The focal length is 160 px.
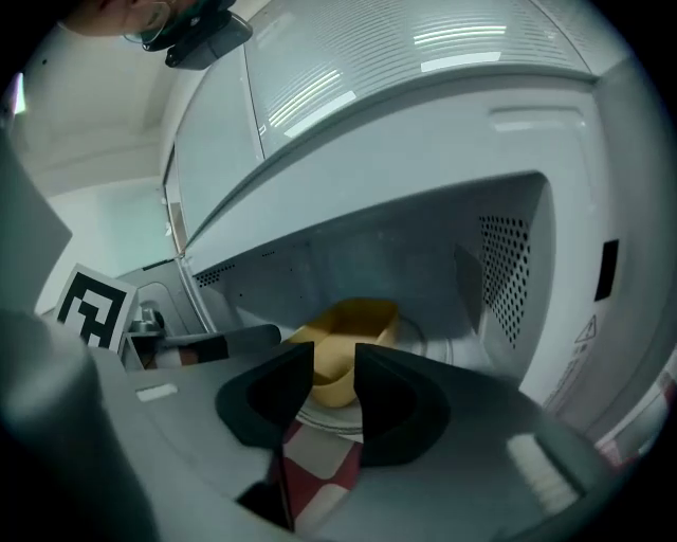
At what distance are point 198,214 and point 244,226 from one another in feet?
3.694

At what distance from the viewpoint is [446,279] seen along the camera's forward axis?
0.274 meters

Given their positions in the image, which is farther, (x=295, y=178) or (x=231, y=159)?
(x=231, y=159)

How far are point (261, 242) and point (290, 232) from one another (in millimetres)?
23

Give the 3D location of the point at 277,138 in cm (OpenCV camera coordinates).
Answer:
(-20.5, -43.4, 43.2)

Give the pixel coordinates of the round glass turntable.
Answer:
[422, 333]

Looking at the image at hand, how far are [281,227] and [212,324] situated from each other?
0.192m

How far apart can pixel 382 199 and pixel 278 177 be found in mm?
48

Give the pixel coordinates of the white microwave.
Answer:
(497, 139)

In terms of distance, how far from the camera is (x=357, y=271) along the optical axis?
35.9 cm

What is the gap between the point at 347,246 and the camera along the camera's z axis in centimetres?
35.0

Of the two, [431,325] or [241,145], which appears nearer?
[431,325]

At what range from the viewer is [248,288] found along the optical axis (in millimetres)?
234

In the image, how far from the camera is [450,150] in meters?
0.036

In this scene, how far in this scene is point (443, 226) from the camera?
25.1 cm

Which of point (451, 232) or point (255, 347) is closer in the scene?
point (255, 347)

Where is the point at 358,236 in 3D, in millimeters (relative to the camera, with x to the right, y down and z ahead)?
(41, -65, 333)

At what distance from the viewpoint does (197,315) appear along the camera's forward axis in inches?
6.17

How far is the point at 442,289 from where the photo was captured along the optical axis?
0.283 metres
